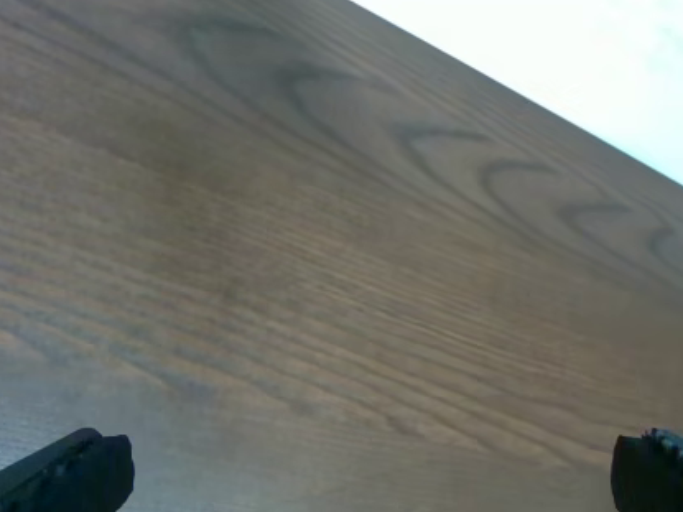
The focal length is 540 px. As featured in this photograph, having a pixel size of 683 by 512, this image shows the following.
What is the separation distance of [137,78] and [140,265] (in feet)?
0.45

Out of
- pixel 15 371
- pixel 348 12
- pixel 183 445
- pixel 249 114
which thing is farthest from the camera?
pixel 348 12

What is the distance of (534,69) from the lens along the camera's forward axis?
0.51 m

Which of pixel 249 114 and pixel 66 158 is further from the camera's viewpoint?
pixel 249 114

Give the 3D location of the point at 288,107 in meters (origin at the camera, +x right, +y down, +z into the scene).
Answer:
(-0.041, -0.119, 0.436)

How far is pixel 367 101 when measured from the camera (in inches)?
18.38

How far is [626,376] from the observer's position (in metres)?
0.53

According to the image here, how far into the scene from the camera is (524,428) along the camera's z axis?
471 millimetres

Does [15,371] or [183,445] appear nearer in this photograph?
[15,371]

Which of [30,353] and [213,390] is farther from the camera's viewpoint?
[213,390]

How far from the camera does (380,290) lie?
439mm

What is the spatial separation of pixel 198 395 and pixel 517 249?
1.040ft

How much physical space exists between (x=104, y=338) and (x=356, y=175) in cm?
22.6

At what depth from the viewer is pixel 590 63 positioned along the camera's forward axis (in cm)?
48.0

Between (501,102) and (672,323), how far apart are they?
1.045 ft

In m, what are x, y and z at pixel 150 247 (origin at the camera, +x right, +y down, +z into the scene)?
(-0.130, -0.005, 0.375)

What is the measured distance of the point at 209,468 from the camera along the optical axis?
364 millimetres

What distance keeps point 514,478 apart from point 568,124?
367 mm

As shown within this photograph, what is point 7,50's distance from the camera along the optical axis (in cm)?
36.3

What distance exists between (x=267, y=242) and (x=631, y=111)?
39.3 cm

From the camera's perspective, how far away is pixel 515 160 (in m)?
0.53

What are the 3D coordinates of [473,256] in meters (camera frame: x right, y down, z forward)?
(0.121, 0.000, 0.483)

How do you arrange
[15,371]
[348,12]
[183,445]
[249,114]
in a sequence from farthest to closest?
[348,12] > [249,114] > [183,445] > [15,371]
